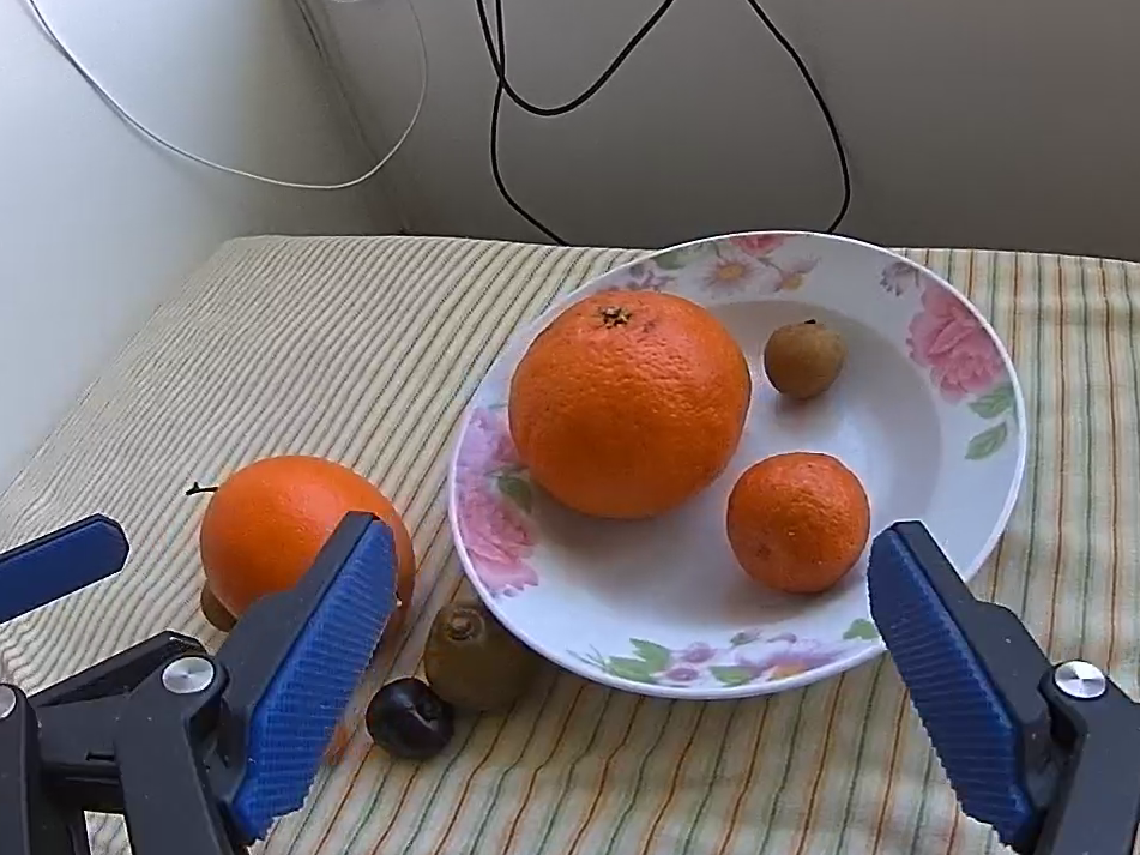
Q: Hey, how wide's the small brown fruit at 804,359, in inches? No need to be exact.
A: Approximately 1 inch.
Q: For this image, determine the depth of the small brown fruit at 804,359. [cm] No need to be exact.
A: Approximately 24 centimetres.
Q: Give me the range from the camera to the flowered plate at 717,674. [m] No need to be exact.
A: Approximately 0.16 metres.
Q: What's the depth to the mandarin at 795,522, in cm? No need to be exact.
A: Approximately 18 centimetres.
